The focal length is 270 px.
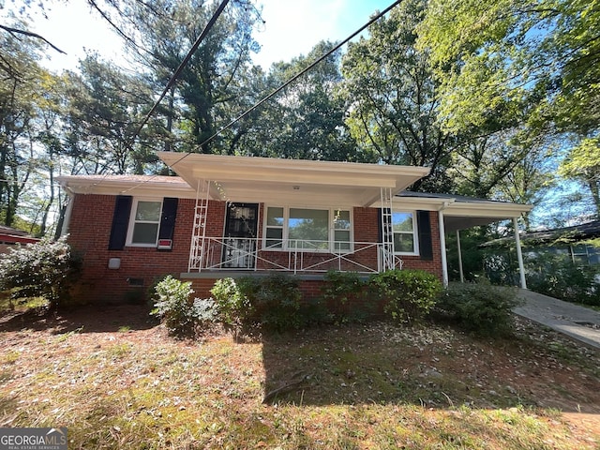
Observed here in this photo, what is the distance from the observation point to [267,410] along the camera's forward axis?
9.45ft

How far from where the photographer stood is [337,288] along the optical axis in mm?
5395

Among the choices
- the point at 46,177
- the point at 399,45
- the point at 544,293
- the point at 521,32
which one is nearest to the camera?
the point at 521,32

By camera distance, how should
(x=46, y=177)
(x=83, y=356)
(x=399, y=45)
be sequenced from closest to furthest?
(x=83, y=356) → (x=399, y=45) → (x=46, y=177)

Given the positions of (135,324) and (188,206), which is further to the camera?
(188,206)

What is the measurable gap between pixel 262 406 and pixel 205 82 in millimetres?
19962

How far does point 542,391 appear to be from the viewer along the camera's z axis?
3.52m

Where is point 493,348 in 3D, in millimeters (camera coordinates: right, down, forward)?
(3408, 2170, 4676)

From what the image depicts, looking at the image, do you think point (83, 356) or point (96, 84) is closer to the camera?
point (83, 356)

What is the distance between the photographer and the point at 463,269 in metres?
12.8

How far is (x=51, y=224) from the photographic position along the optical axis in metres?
24.4

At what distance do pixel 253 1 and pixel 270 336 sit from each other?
18.9 ft

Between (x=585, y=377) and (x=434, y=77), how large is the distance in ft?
46.3

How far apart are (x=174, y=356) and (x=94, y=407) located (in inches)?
51.2

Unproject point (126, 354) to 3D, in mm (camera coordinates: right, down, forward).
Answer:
(-2665, 1990, 4070)

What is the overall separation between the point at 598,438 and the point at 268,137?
18.3 meters

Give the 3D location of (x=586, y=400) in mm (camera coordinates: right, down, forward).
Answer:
(3605, 2213, 3344)

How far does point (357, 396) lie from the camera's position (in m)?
3.20

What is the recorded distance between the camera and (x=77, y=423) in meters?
2.48

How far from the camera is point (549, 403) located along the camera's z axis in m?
3.23

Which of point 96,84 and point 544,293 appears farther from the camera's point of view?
point 96,84

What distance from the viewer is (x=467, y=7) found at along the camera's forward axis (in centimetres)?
722

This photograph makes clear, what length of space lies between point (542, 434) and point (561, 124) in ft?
29.1
